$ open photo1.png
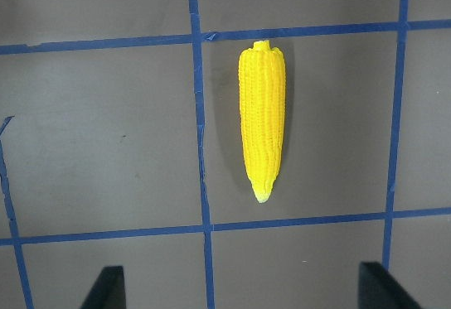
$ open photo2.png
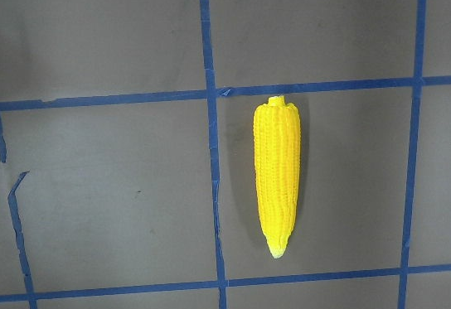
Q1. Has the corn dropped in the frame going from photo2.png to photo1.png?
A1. No.

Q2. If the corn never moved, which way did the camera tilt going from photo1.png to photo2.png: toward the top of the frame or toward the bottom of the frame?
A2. Toward the top of the frame.

